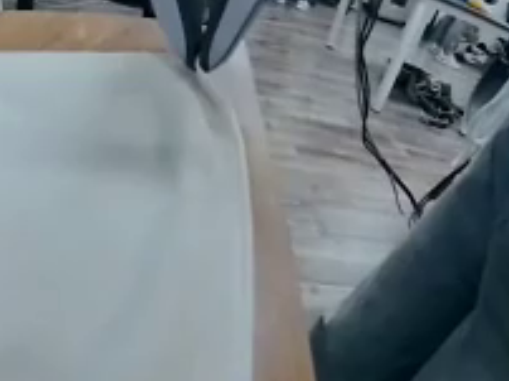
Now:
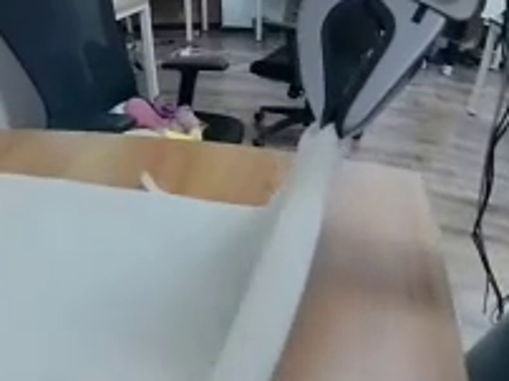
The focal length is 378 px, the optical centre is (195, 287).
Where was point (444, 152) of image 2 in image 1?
[302, 80]
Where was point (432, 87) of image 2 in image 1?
[290, 21]
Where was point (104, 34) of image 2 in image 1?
out of view
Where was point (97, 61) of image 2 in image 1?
out of view
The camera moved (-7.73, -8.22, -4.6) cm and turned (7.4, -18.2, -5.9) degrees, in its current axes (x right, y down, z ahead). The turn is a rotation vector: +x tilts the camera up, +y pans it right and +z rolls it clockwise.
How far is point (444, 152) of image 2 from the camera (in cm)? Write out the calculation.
Match in image 1: (302, 80)
Lens distortion: too large to triangulate
Depth ≈ 200.8 cm
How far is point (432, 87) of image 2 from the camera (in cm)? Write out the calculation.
Match in image 1: (290, 21)
Lens distortion: too large to triangulate
Depth ≈ 286.6 cm
